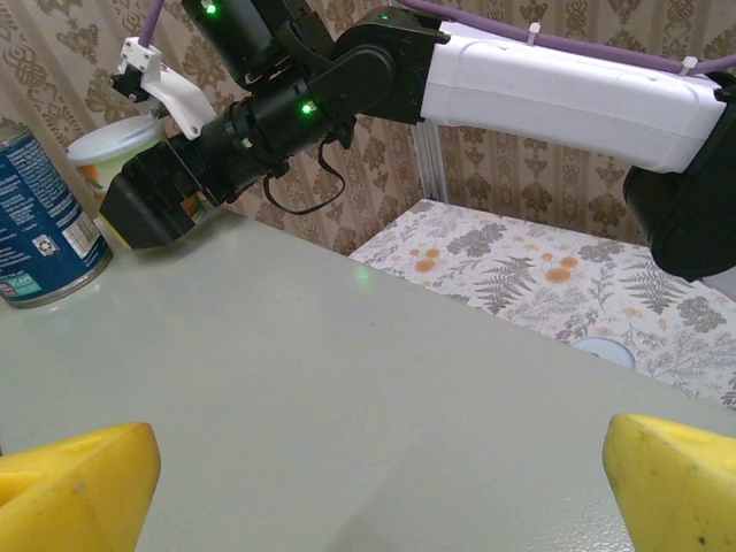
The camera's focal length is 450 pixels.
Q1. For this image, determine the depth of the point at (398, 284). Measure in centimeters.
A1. About 26.1 cm from the camera.

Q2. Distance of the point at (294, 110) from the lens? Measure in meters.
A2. Around 0.317 m.

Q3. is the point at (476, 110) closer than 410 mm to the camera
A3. Yes

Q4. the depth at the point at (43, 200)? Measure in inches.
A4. It's about 12.5 in away.

